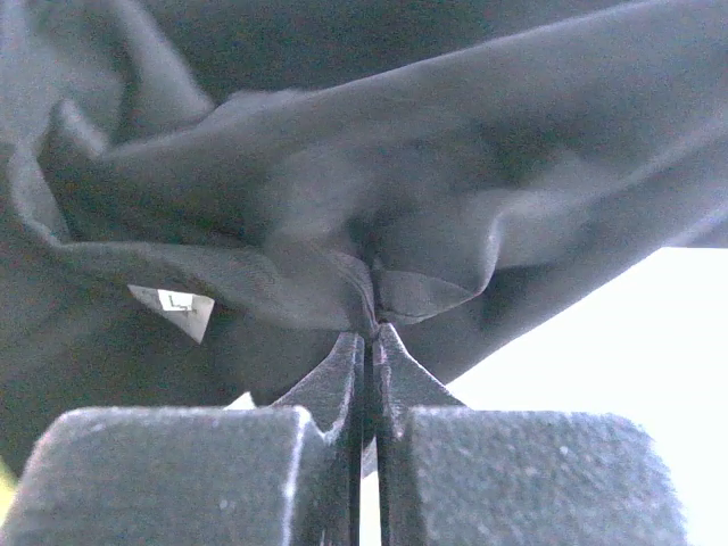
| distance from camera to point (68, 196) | 18 cm |
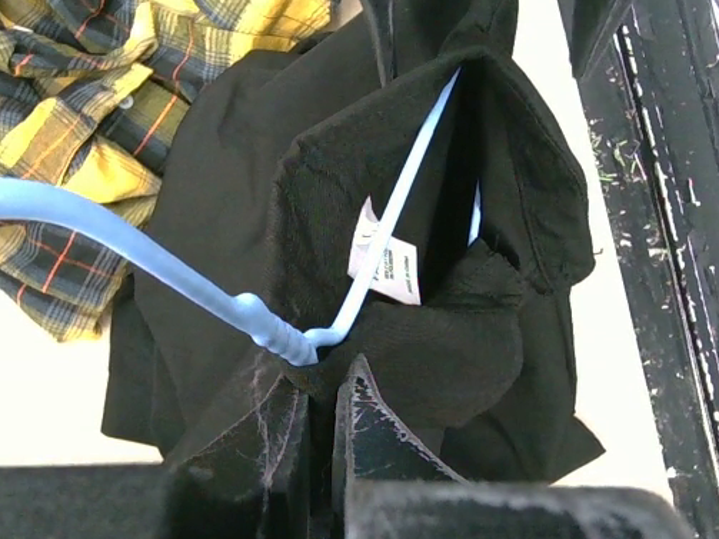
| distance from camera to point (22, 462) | 45 cm |
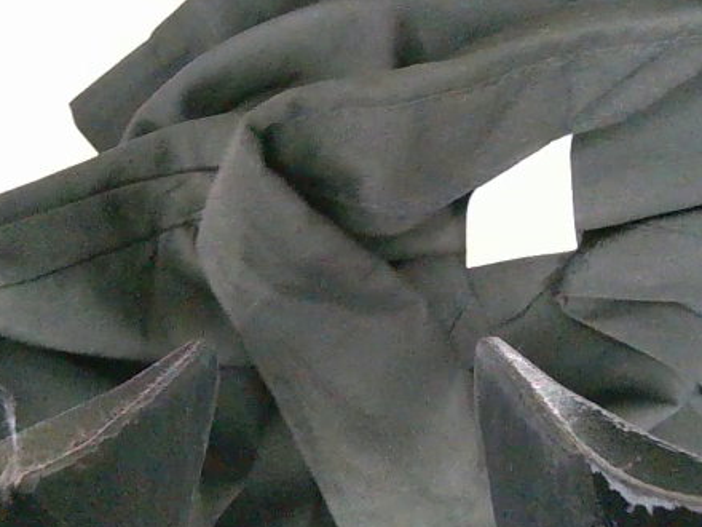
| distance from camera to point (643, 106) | 15 cm |
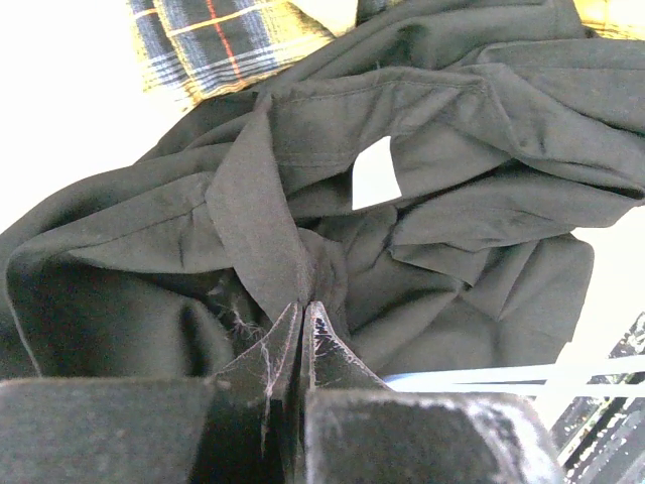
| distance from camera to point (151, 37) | 22 cm |
